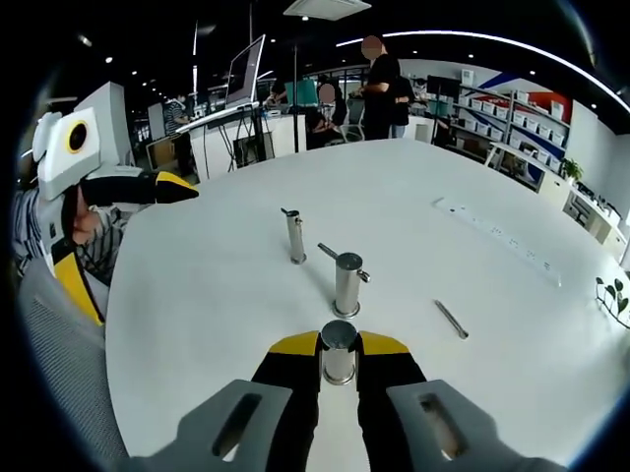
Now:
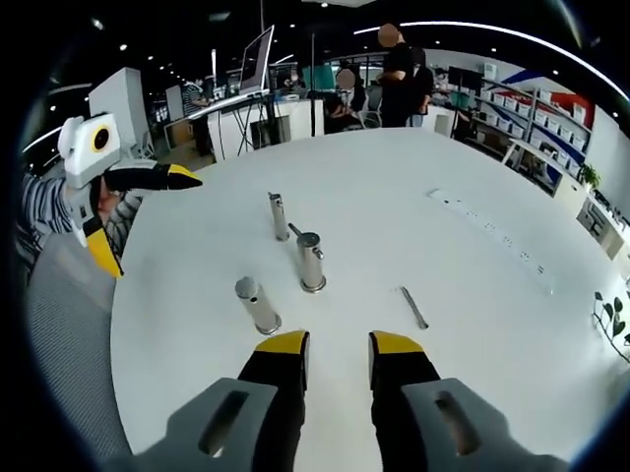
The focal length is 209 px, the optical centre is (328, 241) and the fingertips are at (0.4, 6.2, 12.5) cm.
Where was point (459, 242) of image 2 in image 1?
[474, 249]
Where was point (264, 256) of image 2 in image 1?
[281, 279]
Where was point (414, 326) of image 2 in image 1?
[453, 336]
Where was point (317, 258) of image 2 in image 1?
[362, 281]
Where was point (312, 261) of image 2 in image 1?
[351, 285]
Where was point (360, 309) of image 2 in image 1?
[399, 326]
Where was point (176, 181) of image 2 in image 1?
[166, 193]
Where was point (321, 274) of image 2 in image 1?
[356, 300]
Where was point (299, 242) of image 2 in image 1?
[338, 264]
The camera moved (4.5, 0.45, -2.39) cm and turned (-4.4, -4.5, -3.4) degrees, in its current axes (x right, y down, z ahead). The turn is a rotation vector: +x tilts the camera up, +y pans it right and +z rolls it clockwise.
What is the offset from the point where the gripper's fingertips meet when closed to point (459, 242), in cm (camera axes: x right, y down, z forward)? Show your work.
Same point in image 1: (474, 249)
Lens distortion: too large to triangulate
Depth ≈ 26.1 cm
Right of the camera ≈ 19.1 cm
Down from the camera ≈ 0.2 cm
From the fingertips = (right, down, depth) - fingertips = (19.1, 0.2, 26.1) - (0.4, 6.2, 12.5) = (18.7, -6.0, 13.6) cm
Would the fingertips close on that exact spot? no
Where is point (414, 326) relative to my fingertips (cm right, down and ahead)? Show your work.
Same point in image 1: (453, 336)
Lens distortion: too large to triangulate
Depth ≈ 17.7 cm
Right of the camera ≈ 8.3 cm
Down from the camera ≈ 8.2 cm
From the fingertips = (right, down, depth) - fingertips = (8.3, 8.2, 17.7) - (0.4, 6.2, 12.5) = (7.9, 2.0, 5.2) cm
Would the fingertips close on that exact spot? no
